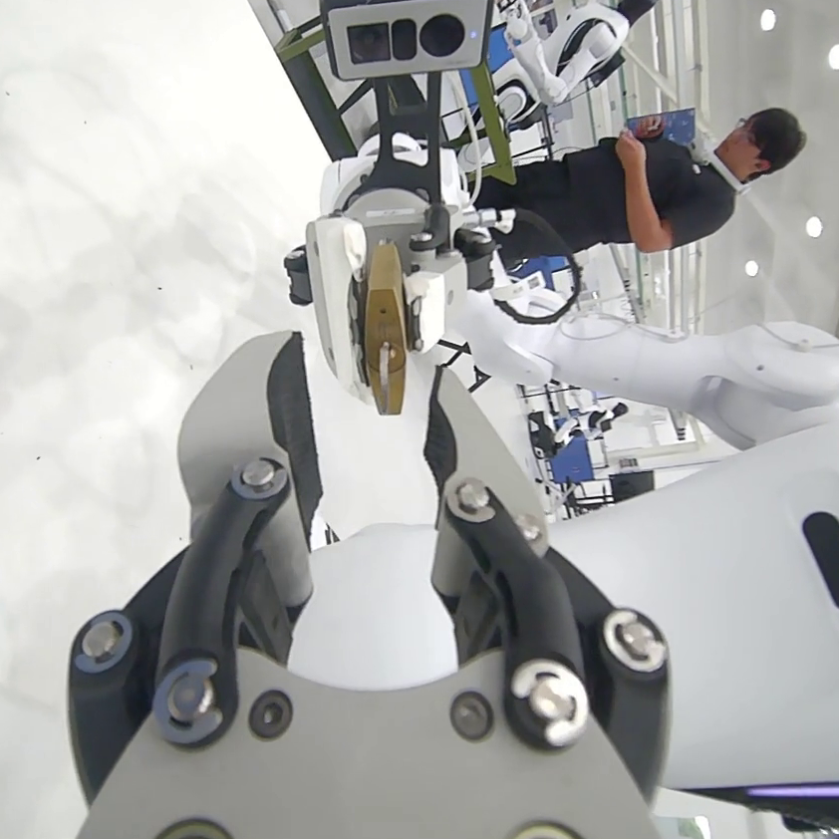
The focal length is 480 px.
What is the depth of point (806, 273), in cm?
461.2
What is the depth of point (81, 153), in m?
0.299
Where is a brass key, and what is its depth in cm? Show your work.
Position in the image: (389, 383)
Edges: (380, 244), (388, 415)
Size in pixels = √((388 - 380)² + (415 - 244)²) = 171 px
Real size ≈ 5.4 cm
Depth = focal length × real size / size in pixels = 480 × 5.4 / 171 = 15.2 cm
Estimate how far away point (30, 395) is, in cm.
24.6
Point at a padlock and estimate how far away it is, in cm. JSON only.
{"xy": [384, 299], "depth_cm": 13.7}
